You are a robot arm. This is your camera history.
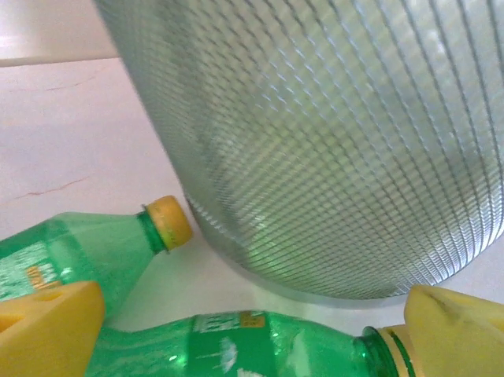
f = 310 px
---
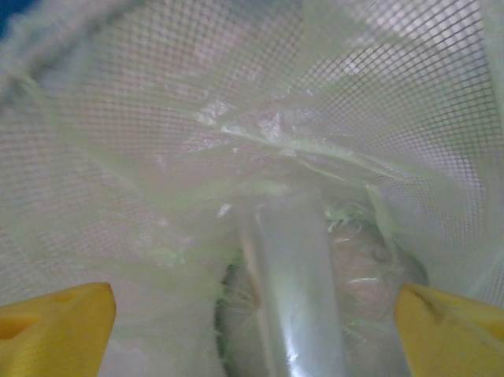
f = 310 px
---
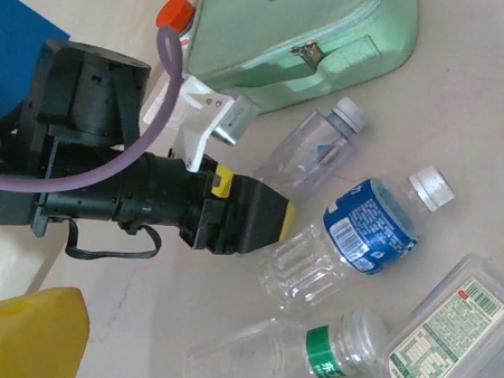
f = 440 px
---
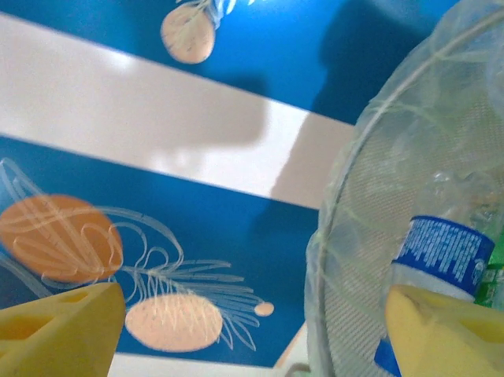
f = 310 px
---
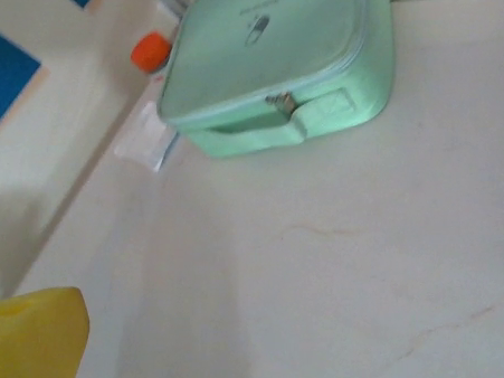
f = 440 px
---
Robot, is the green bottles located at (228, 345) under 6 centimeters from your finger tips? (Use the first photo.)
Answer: Yes.
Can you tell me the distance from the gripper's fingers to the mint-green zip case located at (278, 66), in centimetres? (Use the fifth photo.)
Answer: Approx. 34.9 centimeters.
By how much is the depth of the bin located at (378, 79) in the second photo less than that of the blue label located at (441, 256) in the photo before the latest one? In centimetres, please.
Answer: 6.7 centimeters.
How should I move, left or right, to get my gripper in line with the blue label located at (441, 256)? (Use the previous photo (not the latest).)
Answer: Right.
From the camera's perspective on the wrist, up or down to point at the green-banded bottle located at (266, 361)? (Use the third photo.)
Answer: Down.
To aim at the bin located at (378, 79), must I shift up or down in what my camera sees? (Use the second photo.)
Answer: Up.
